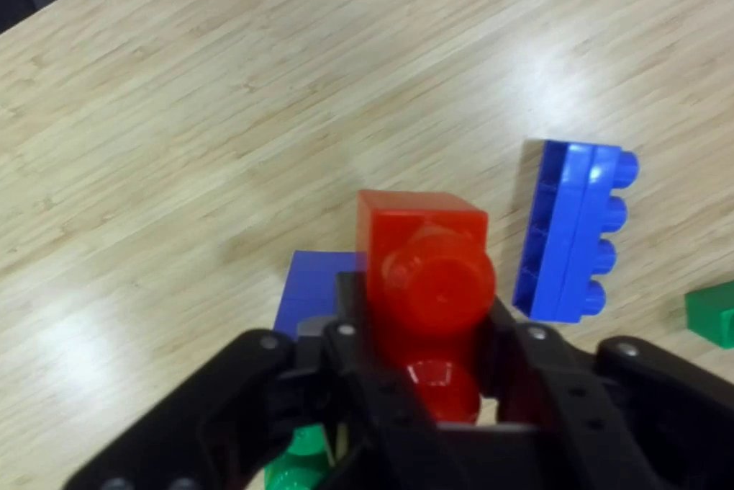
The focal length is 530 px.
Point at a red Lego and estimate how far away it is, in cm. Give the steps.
Position in the image: (422, 230)
Opposite edges: (368, 305), (490, 305)
Size in the image = 490 - 368 = 122 px
Actual size ≈ 3.1 cm
Distance = focal length · actual size / size in the image = 530 · 3.1 / 122 = 13.5 cm
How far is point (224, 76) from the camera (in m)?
0.347
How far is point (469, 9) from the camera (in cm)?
34.8
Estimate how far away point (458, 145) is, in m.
0.373
